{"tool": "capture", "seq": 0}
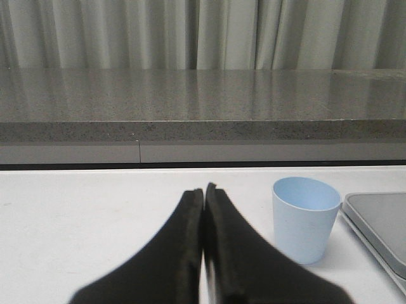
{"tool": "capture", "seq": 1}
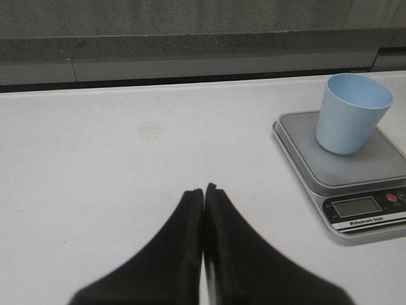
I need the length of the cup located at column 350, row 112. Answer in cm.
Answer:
10.1 cm.
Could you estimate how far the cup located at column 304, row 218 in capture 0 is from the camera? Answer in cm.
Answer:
33.9 cm.
